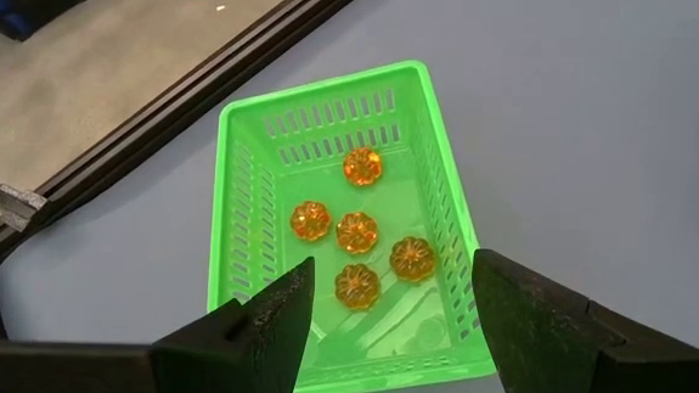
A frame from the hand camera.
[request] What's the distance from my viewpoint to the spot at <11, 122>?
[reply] 162.5 cm
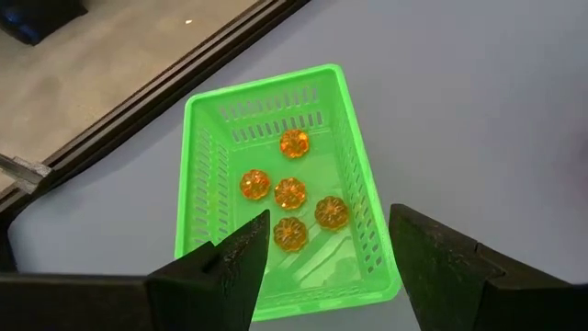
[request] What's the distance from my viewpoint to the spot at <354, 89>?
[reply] 27.2 cm
